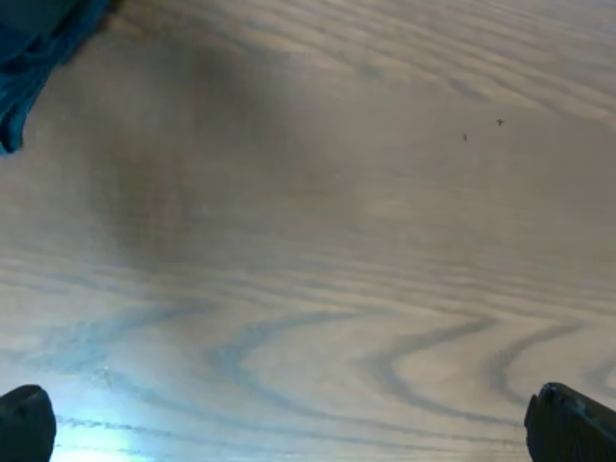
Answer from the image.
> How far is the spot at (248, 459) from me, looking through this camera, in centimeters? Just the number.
32.9
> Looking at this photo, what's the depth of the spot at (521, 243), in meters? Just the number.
0.417
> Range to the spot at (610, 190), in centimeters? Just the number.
45.4
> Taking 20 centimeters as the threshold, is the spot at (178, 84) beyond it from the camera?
yes
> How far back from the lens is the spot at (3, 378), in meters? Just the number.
0.293
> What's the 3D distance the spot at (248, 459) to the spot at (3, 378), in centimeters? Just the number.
15.9
